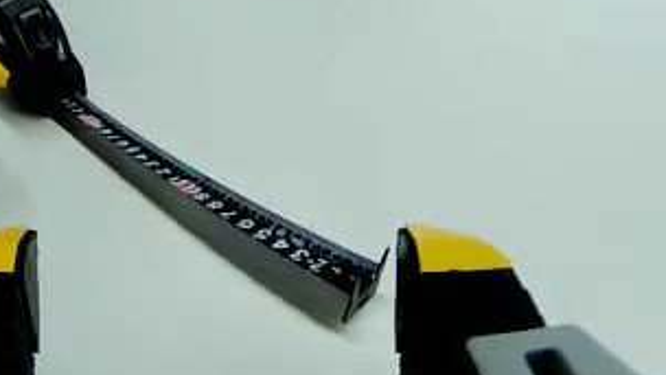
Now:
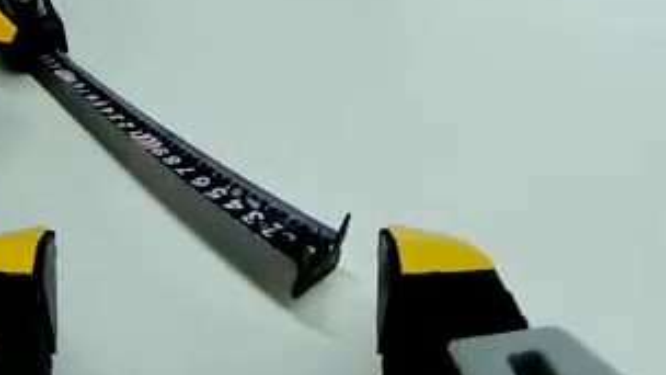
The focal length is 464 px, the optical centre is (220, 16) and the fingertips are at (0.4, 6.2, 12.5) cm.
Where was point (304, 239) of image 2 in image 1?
[348, 271]
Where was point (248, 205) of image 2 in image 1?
[293, 243]
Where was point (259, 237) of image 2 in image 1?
[310, 274]
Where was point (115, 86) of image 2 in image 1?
[141, 132]
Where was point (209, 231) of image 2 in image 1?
[259, 271]
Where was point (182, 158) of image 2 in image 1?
[224, 203]
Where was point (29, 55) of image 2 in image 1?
[48, 99]
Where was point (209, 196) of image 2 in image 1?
[256, 238]
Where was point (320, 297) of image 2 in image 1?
[364, 320]
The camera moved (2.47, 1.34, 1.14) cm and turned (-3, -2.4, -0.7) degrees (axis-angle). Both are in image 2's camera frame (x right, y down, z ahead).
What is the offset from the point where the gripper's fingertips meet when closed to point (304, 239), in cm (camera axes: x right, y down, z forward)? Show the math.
In image 1: (348, 271)
Lens distortion: too large to triangulate
Estimated depth ≈ 13.6 cm
Right of the camera ≈ 2.7 cm
Down from the camera ≈ 7.2 cm
Offset = (right, down, depth) - fingertips = (2.7, 7.2, 13.6) - (0.4, 6.2, 12.5) = (2.3, 1.0, 1.1) cm
Would the fingertips close on that exact spot? maybe
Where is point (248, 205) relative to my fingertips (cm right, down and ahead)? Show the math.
In image 1: (293, 243)
Lens distortion: too large to triangulate
Estimated depth ≈ 15.8 cm
Right of the camera ≈ 1.0 cm
Down from the camera ≈ 6.8 cm
Offset = (right, down, depth) - fingertips = (1.0, 6.8, 15.8) - (0.4, 6.2, 12.5) = (0.6, 0.6, 3.3) cm
Would the fingertips close on that exact spot? no
